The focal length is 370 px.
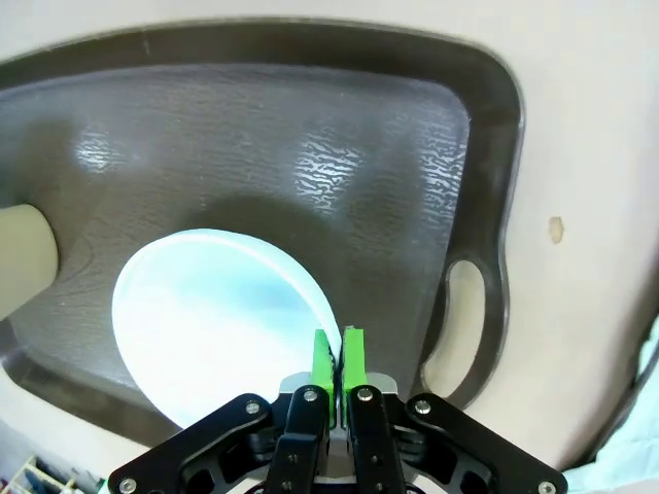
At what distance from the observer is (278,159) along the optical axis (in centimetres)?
18.5

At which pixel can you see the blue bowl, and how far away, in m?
(212, 314), 0.172 m

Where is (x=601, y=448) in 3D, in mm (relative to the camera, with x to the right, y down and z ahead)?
(198, 142, 194)

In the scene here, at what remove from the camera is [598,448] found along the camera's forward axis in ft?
0.65

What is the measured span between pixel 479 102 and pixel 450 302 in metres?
0.11

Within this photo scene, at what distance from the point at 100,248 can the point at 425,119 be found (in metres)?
0.21

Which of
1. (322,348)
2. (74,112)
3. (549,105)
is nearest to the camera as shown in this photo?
(322,348)

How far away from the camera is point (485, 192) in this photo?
0.544 feet

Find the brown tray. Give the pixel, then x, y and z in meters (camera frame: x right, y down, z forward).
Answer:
(310, 125), at (-0.010, -0.064, 0.178)

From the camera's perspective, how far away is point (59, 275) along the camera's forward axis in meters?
0.23

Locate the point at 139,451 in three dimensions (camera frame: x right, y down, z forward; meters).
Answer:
(-0.185, 0.192, 0.296)

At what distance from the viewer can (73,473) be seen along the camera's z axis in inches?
76.58

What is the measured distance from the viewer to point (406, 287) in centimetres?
20.1

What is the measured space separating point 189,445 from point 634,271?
252 mm

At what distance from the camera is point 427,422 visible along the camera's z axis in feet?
0.31

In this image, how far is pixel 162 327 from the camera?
0.17 m

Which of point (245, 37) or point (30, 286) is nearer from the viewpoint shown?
point (245, 37)

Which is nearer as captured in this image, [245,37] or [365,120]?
[245,37]

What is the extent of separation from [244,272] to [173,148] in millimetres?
87
